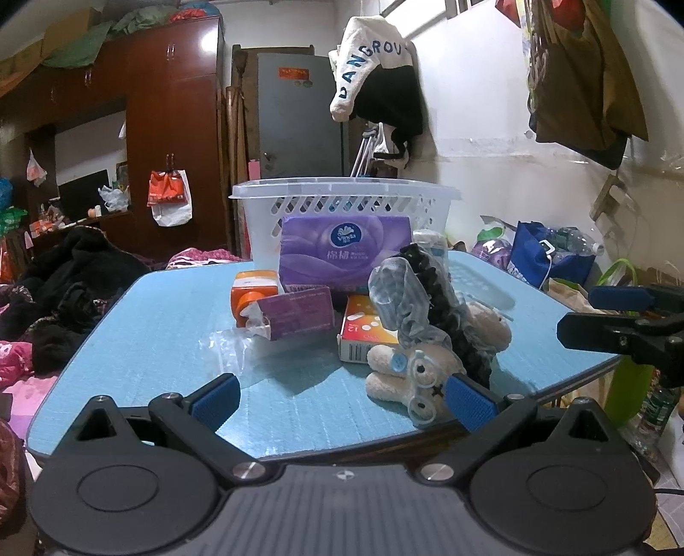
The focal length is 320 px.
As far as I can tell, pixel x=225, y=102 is 2.2 m from the camera.
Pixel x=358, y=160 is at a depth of 2.0 m.
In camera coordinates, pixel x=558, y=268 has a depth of 0.7 m.
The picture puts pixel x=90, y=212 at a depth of 2.0 m.
